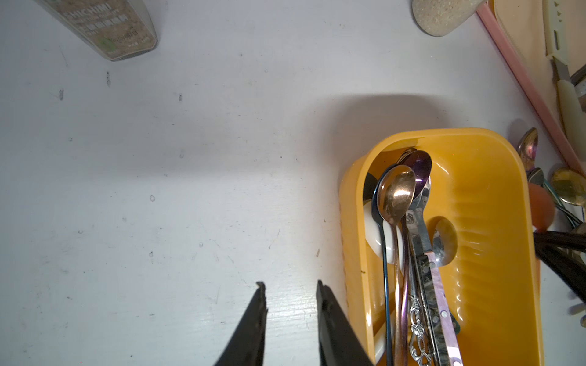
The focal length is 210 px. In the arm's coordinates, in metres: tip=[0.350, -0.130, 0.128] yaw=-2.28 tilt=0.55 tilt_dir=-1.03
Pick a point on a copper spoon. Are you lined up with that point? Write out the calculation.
Copper spoon: pixel (397, 196)
Going straight down, the gripper lands at: (270, 238)
Error right in the image: about 0.117 m
Error up in the image: about 0.040 m
Image right, in the arm's axes = (cos(yaw), sin(yaw)) = (cos(-2.28), sin(-2.28)) = (-0.651, -0.759)
Image up, in the arm's axes = (-sin(yaw), cos(yaw)) = (0.759, -0.651)
Move = error right * image right + error up * image up = 0.117 * (-0.651, -0.759) + 0.040 * (0.759, -0.651) = (-0.046, -0.115) m
Target = tip + move = (0.350, -0.130) + (-0.046, -0.115) = (0.304, -0.245) m
Length of the move = sqrt((-0.046)^2 + (-0.115)^2) = 0.124 m
Lined up (within 0.02 m)? 0.124 >= 0.02, so no
